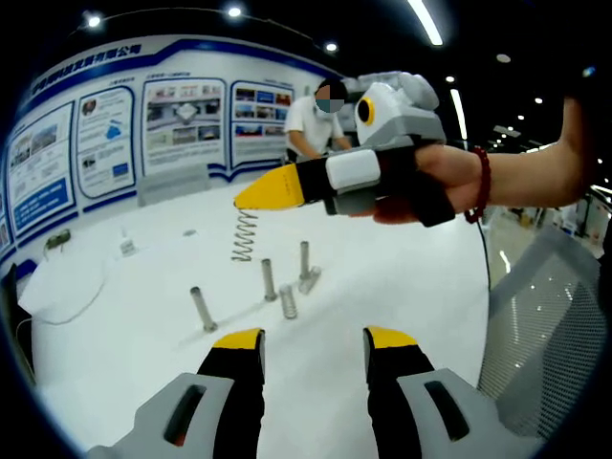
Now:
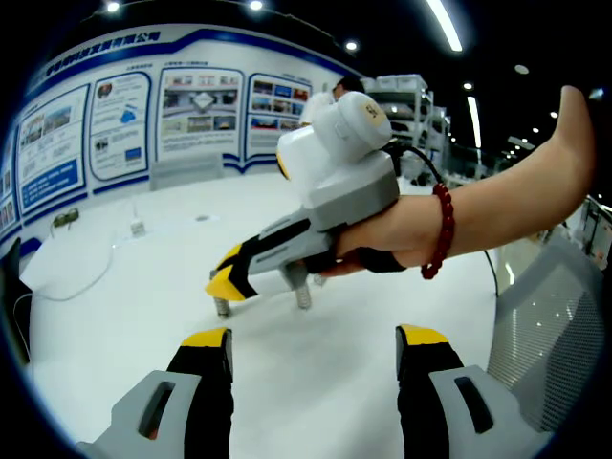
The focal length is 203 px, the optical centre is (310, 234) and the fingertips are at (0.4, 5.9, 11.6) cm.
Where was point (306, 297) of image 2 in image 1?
[292, 308]
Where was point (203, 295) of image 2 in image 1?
[192, 310]
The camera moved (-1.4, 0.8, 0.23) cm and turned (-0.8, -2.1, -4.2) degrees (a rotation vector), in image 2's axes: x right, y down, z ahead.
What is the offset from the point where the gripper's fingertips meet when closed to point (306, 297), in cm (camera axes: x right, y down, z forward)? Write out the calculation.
Match in image 1: (292, 308)
Lens distortion: too large to triangulate
Depth ≈ 22.9 cm
Right of the camera ≈ -0.4 cm
Down from the camera ≈ 7.4 cm
Offset = (right, down, depth) - fingertips = (-0.4, 7.4, 22.9) - (0.4, 5.9, 11.6) = (-0.8, 1.5, 11.3) cm
Between the fingers? no
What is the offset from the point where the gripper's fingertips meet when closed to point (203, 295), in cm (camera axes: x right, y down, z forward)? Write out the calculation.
Match in image 1: (192, 310)
Lens distortion: too large to triangulate
Depth ≈ 22.6 cm
Right of the camera ≈ -13.7 cm
Down from the camera ≈ 7.8 cm
Offset = (right, down, depth) - fingertips = (-13.7, 7.8, 22.6) - (0.4, 5.9, 11.6) = (-14.1, 1.9, 11.0) cm
Between the fingers? no
